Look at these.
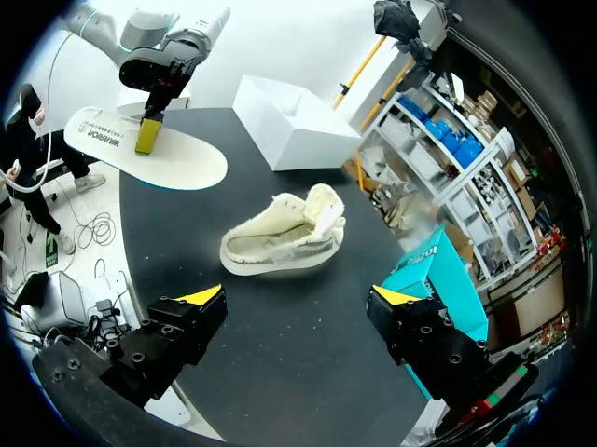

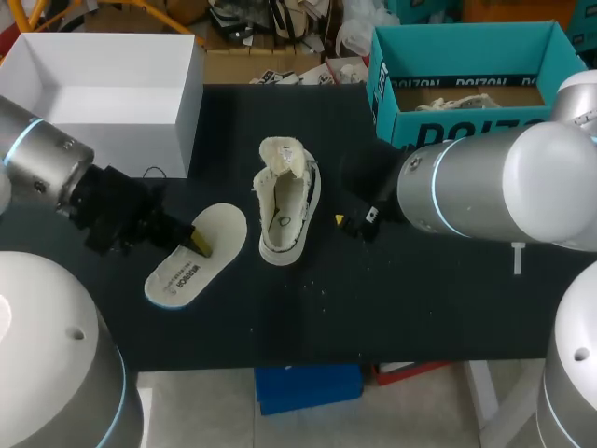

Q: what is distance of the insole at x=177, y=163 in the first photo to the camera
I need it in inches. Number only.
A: 7.7
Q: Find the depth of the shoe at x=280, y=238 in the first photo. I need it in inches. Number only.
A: 14.7
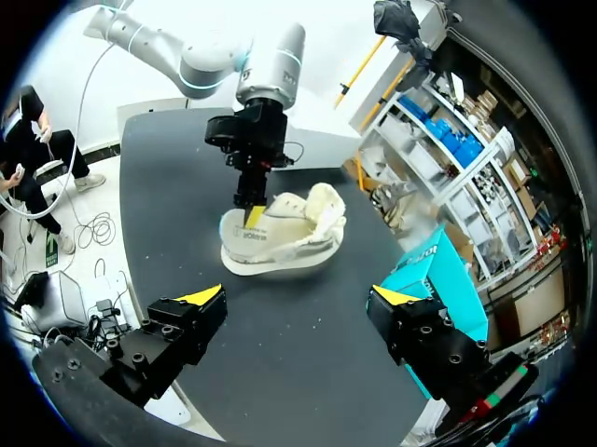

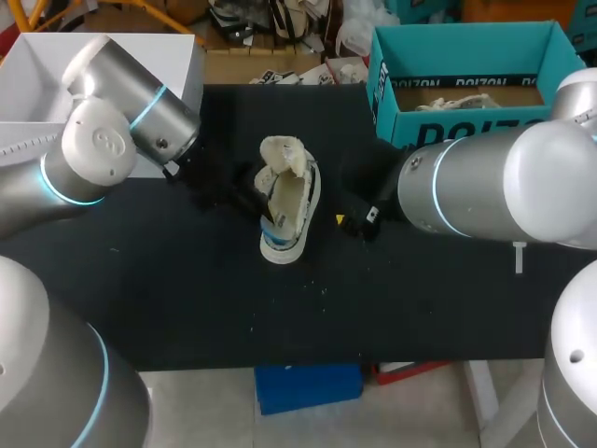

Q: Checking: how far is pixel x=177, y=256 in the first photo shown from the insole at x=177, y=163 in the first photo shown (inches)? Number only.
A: 6.5
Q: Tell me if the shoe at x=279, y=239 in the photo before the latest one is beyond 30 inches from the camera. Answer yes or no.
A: no
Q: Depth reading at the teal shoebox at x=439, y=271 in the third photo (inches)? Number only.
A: 19.1
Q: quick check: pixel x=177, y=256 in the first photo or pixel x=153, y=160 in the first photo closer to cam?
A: pixel x=153, y=160 in the first photo
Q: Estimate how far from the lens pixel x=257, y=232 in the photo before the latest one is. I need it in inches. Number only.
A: 12.1
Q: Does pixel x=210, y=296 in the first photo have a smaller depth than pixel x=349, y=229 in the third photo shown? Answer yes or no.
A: yes
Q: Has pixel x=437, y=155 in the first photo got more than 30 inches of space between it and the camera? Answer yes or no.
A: yes
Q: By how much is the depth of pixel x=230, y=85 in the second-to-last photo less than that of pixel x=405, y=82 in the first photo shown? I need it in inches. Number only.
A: 7.9
